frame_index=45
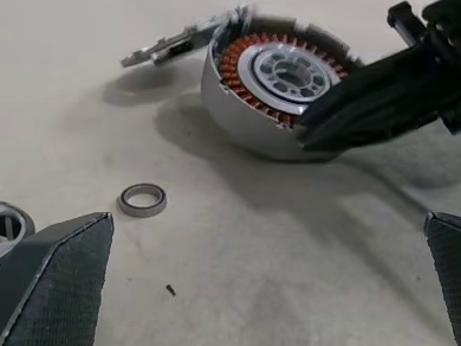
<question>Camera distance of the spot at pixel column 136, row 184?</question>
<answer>roughly 21.3 cm</answer>
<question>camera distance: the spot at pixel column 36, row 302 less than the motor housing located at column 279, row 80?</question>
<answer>yes</answer>
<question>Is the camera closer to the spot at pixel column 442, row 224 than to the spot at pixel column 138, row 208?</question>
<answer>yes</answer>
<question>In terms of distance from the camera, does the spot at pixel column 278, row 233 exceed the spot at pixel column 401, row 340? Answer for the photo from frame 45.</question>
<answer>yes</answer>
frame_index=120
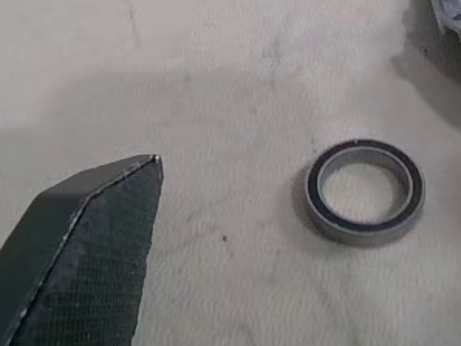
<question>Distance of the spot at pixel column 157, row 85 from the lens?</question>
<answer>roughly 14.0 cm</answer>
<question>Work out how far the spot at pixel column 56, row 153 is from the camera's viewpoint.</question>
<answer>roughly 13.2 cm</answer>
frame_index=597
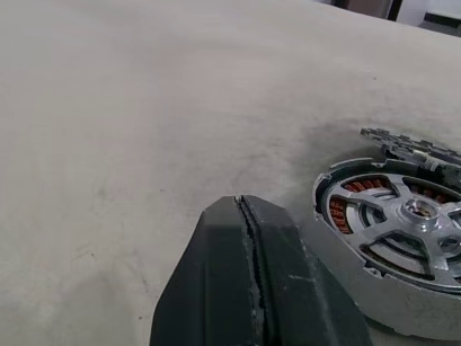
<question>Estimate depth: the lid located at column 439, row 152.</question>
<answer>roughly 24.4 cm</answer>
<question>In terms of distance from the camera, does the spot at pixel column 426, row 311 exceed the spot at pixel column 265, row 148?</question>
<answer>no</answer>
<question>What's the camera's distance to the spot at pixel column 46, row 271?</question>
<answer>roughly 16.9 cm</answer>
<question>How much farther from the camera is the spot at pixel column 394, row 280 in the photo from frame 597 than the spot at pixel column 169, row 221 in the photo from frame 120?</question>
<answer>4.1 cm</answer>
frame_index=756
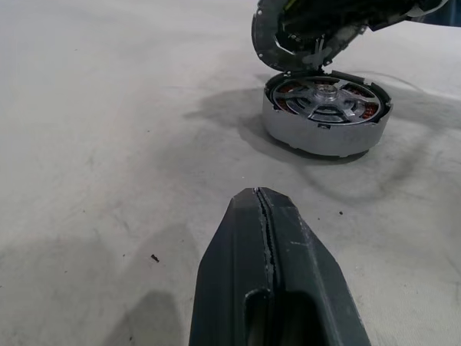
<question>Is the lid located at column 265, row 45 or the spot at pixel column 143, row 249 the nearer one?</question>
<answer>the spot at pixel column 143, row 249</answer>
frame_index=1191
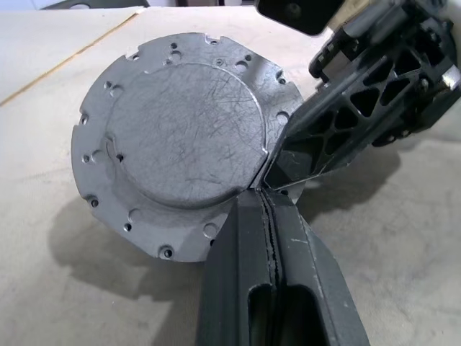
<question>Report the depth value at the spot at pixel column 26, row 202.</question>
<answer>roughly 16.1 cm</answer>
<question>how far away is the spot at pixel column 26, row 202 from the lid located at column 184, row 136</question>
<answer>roughly 11.4 cm</answer>
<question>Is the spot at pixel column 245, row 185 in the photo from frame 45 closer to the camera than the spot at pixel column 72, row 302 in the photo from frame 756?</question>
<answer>no</answer>
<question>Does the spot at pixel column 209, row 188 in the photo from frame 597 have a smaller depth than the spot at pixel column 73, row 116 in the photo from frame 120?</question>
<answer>no</answer>
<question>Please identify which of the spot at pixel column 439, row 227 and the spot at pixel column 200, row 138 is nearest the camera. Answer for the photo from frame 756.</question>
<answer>the spot at pixel column 439, row 227</answer>
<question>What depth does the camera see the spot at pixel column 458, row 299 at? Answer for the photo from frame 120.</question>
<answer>roughly 9.5 cm</answer>
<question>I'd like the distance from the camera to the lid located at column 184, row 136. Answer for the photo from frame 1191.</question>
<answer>roughly 11.4 cm</answer>
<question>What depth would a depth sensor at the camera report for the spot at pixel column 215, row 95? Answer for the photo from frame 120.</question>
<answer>roughly 13.5 cm</answer>
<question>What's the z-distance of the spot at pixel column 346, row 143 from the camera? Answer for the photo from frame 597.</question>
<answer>roughly 29.0 cm</answer>
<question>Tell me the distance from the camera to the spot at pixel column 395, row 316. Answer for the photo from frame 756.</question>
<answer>roughly 11.9 cm</answer>
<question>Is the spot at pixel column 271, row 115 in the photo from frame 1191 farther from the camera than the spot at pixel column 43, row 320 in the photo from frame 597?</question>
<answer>no</answer>
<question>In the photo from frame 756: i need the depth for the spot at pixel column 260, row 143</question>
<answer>roughly 20.4 cm</answer>
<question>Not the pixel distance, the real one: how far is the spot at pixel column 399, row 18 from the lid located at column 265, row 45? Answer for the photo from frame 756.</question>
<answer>roughly 8.4 cm</answer>
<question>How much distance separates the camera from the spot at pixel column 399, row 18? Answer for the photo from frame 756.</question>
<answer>roughly 18.4 cm</answer>
